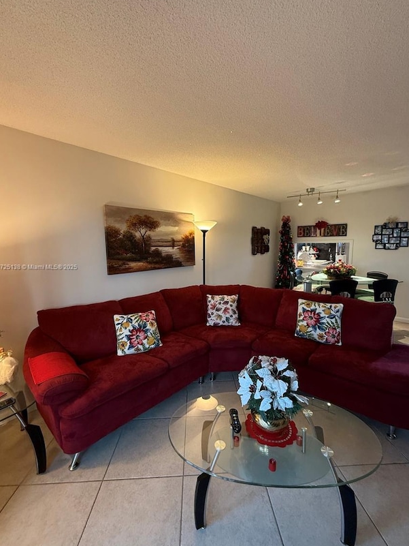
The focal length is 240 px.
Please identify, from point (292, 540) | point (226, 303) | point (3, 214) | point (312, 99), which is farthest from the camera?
point (226, 303)

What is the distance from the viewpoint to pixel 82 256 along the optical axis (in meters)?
2.54

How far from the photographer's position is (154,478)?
1619mm

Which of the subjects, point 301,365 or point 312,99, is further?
point 301,365

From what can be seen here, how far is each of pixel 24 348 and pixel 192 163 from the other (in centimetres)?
267

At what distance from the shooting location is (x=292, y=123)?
76.8 inches

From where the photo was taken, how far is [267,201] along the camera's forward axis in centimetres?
539

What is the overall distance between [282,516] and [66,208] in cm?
291

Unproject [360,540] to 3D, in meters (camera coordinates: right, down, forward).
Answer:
(0.81, 1.39, 1.27)

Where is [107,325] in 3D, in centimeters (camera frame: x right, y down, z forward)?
(-96, 51, 237)

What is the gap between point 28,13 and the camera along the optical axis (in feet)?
3.27

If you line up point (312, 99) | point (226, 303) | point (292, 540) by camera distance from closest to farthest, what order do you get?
1. point (292, 540)
2. point (312, 99)
3. point (226, 303)

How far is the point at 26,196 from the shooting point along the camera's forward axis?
84.1 inches

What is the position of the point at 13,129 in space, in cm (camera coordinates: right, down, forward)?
(-163, -122, 202)

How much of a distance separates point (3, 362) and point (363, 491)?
8.20 feet

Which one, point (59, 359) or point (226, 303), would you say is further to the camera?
point (226, 303)

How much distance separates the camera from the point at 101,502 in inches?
57.7

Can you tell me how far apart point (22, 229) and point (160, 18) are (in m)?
1.95

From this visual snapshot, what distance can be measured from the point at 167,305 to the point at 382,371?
220 cm

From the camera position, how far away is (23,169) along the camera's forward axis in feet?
6.88

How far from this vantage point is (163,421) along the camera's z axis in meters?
2.12

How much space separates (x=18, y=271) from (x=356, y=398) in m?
3.08
